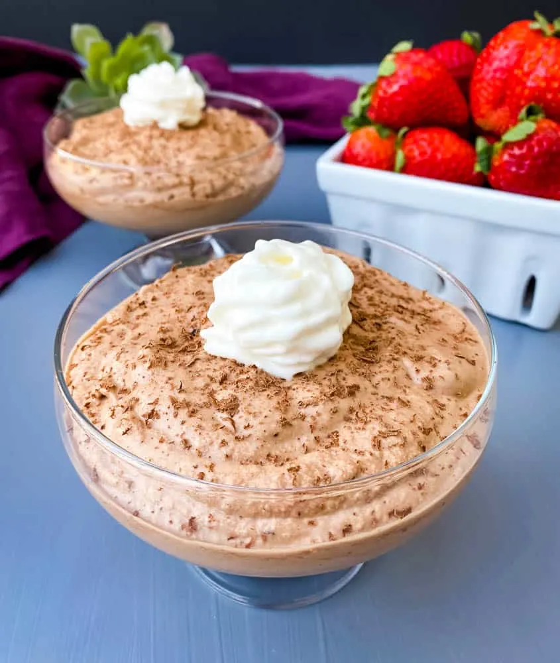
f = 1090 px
Is it the case that the strawberry at 410,92 is closer to the camera than the glass dessert bowl at 260,517? Answer: No
Is the distance from the camera to the foot of glass bowl at 277,588 smaller than the distance from the camera to the point at 433,89? Answer: Yes
Depth reading at the swirl of cream at 281,308 in millimeters? Leave out the unit. Answer: 300
The point at 391,504 is how far from the camera in millimeters? Leave out the unit. Answer: 277
which is deeper the point at 135,387 or the point at 28,426 Answer: point at 28,426
